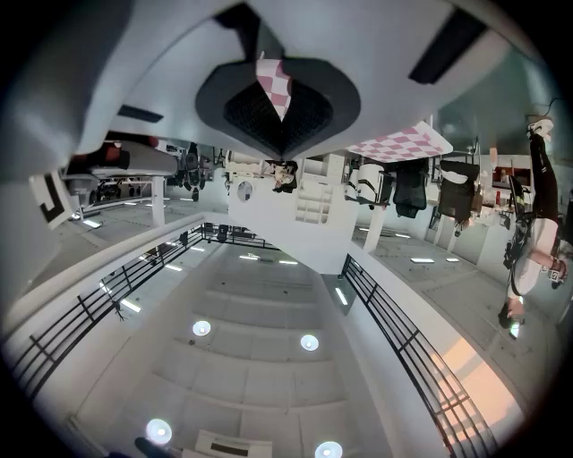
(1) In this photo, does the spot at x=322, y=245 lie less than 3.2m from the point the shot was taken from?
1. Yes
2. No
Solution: 2.
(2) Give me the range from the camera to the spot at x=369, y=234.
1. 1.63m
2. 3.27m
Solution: 2.
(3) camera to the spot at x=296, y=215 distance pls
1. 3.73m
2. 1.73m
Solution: 1.
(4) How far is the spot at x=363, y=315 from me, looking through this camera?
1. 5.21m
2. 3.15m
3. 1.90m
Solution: 2.
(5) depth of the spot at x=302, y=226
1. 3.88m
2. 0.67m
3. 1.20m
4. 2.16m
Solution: 1.
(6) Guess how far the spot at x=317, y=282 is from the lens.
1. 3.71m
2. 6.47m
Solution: 2.
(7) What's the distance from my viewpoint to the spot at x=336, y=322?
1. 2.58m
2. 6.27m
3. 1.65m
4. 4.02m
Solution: 4.
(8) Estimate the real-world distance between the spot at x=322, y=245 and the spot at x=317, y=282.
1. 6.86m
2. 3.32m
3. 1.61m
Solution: 2.
